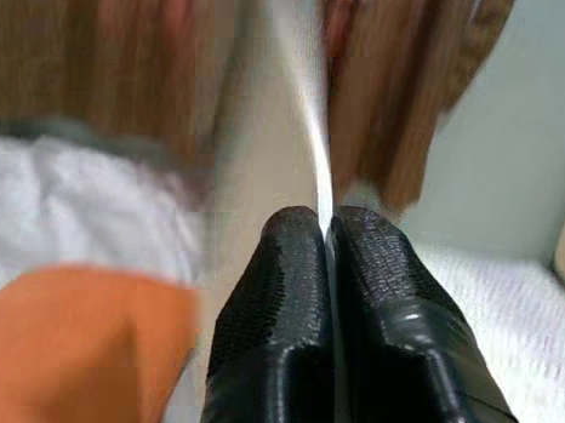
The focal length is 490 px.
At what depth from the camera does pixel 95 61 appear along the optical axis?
2.970ft

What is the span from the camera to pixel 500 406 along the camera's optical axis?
0.212 feet

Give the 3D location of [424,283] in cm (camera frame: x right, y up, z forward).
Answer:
(2.0, -1.0, 6.7)

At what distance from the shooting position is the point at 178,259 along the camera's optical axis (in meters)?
0.76

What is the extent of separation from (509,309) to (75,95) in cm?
91.5

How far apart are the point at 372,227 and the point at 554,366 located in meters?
0.81

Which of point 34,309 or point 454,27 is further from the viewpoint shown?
point 454,27

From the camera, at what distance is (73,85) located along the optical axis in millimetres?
958

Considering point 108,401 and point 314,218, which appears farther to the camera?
point 108,401

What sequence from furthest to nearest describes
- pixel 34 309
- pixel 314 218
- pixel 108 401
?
pixel 34 309, pixel 108 401, pixel 314 218

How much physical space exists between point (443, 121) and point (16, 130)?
869mm

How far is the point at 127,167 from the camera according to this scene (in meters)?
0.98

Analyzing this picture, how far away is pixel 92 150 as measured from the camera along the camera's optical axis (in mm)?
1001

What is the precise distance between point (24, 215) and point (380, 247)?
0.80 metres

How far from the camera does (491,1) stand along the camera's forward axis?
90.9 centimetres

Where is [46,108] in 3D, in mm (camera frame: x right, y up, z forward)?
(-467, 204, 972)

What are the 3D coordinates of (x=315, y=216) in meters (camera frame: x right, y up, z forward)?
(0.006, -0.001, 0.088)

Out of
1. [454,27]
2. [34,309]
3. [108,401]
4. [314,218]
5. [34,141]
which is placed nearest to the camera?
[314,218]

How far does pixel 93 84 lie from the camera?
3.015 ft

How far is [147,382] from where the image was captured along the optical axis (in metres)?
0.40

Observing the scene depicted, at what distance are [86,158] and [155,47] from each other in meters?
0.26
